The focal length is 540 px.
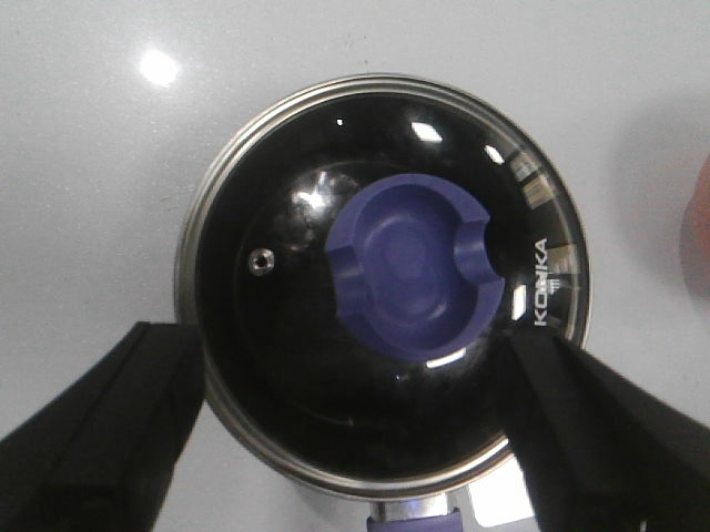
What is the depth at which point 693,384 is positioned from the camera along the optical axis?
326 mm

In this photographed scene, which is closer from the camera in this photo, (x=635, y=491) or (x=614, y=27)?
(x=635, y=491)

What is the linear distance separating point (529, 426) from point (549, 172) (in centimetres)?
16.3

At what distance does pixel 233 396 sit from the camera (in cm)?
21.5

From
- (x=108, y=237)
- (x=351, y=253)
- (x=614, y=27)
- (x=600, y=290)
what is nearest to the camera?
(x=351, y=253)

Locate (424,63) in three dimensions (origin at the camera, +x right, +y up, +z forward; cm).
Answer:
(4.2, 10.9, 33.5)

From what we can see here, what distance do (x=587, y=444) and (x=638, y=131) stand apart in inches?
12.52

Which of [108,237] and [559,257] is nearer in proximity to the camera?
[559,257]

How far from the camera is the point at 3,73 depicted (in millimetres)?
307

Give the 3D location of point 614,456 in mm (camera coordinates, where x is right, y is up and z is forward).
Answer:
(36, -30, 77)

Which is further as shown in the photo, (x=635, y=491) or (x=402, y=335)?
(x=402, y=335)

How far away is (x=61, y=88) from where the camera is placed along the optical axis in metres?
0.310

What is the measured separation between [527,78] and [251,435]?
264mm

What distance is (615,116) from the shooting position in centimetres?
34.4

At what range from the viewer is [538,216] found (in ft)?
0.769

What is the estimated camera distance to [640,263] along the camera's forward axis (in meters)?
0.332

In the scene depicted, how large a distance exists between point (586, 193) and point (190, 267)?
0.241 meters

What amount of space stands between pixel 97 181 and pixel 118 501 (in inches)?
10.67

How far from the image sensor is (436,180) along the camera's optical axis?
185 mm

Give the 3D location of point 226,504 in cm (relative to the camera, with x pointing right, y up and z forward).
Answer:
(-6.8, -14.0, 29.0)

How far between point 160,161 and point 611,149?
0.893 ft

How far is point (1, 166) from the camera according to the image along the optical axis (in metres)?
0.300

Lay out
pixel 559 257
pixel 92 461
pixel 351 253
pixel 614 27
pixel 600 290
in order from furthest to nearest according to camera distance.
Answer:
1. pixel 614 27
2. pixel 600 290
3. pixel 559 257
4. pixel 351 253
5. pixel 92 461
